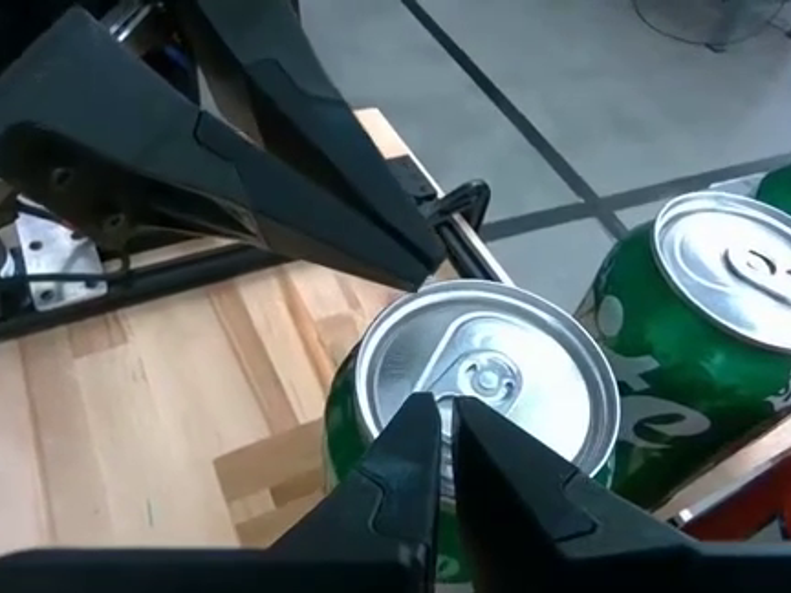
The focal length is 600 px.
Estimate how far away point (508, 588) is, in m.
0.072
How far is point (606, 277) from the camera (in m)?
0.168
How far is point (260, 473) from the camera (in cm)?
23.0
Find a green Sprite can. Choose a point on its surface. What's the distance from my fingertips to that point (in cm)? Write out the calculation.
Where the fingertips would meet: pixel (455, 425), depth ~ 10.9 cm
Green Sprite can: pixel (718, 312), depth ~ 14.2 cm
Ahead = object depth - fingertip depth = 14.2 - 10.9 = 3.3 cm
Right of the fingertips ~ 6.6 cm
Down from the fingertips ~ -2.1 cm
Straight-line distance = sqrt(ahead**2 + right**2 + down**2) = sqrt(3.3**2 + 6.6**2 + (-2.1)**2) = 7.7 cm
